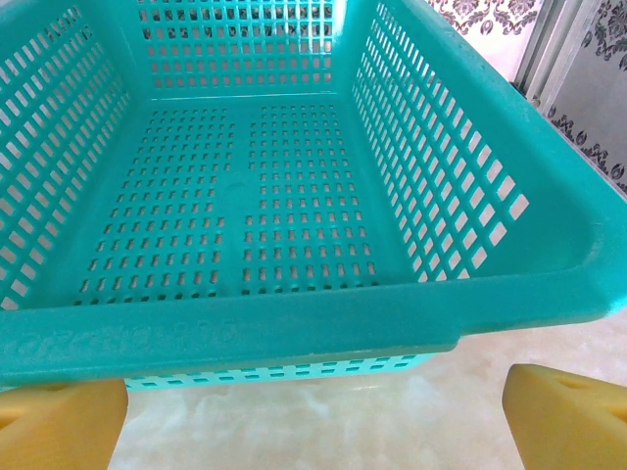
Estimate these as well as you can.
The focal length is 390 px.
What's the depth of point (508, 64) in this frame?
445mm

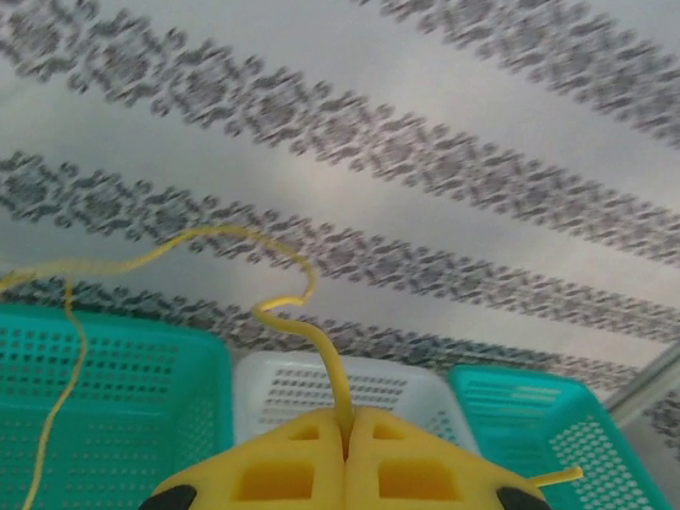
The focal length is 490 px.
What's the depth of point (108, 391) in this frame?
486mm

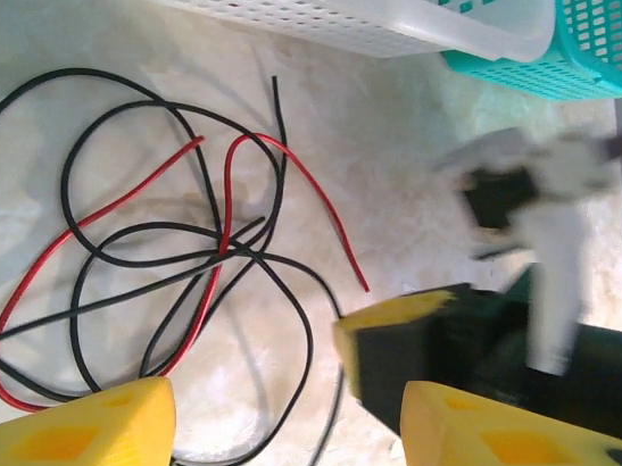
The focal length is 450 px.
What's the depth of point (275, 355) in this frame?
261mm

